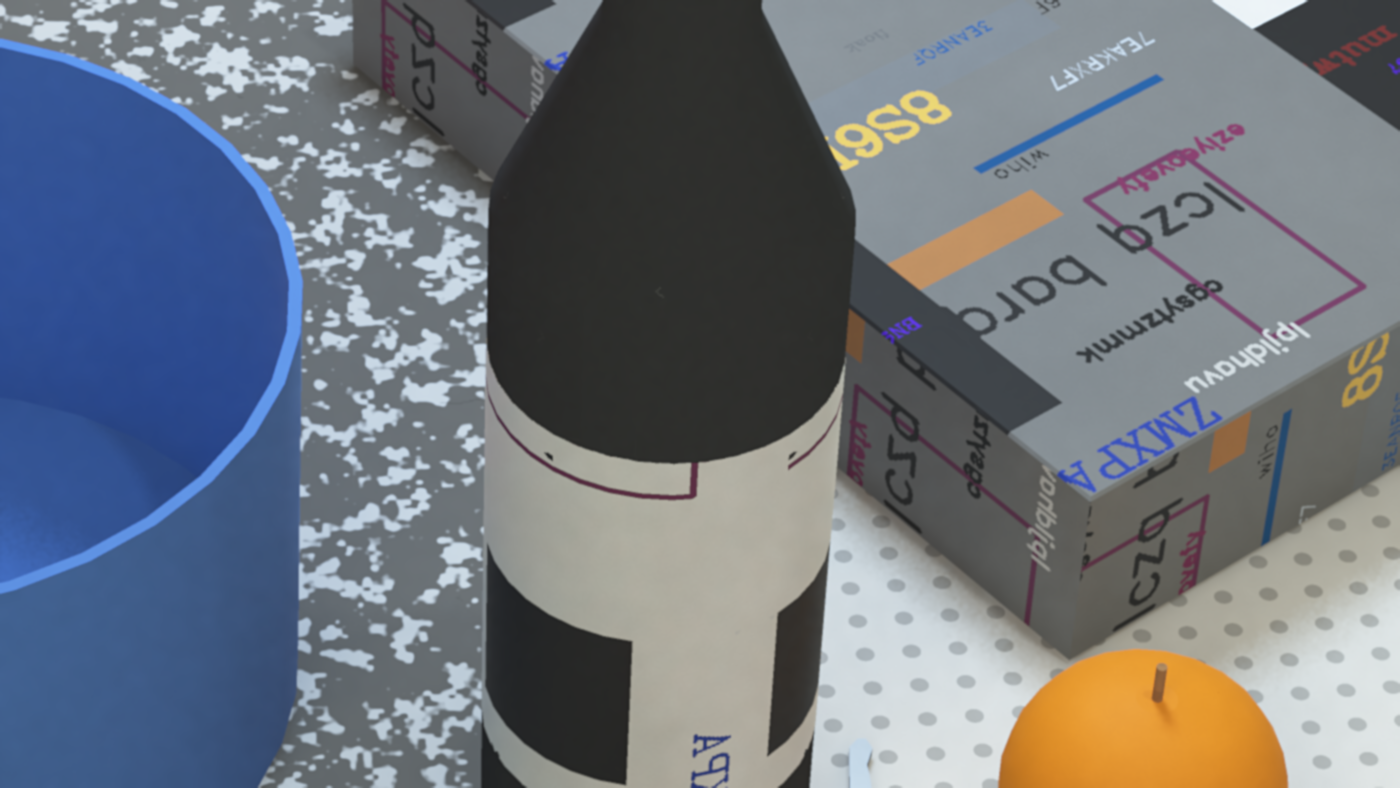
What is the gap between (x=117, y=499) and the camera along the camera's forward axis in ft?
3.74

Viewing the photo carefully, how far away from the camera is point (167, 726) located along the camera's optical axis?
3.346 ft

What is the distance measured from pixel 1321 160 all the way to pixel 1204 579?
0.12 metres

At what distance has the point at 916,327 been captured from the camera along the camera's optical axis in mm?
1124

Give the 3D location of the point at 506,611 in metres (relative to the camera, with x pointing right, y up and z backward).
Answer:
(-0.042, -0.047, -0.998)

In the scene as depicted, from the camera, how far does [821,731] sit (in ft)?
3.60

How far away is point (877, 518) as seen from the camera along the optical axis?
1.15 m

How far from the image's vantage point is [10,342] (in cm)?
115.4

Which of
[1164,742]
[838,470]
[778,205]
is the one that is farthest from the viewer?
[838,470]

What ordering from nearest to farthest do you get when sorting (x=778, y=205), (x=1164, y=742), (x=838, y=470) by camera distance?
(x=778, y=205) < (x=1164, y=742) < (x=838, y=470)

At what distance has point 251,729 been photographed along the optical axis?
3.472 ft

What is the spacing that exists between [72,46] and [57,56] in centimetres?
19.1

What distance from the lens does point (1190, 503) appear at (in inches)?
43.85

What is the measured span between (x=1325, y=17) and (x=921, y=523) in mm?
191

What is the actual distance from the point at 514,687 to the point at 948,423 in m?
0.16

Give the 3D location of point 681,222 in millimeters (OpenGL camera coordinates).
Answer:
(-4, 34, -913)

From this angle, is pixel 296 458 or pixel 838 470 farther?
pixel 838 470

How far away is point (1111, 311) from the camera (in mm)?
1132

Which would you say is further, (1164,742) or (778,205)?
(1164,742)

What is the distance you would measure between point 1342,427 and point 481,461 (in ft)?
0.71

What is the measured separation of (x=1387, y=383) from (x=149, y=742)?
1.081 ft

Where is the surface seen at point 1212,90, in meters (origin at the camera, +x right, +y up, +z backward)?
(0.134, 0.079, -1.199)

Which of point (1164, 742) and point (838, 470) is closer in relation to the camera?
point (1164, 742)
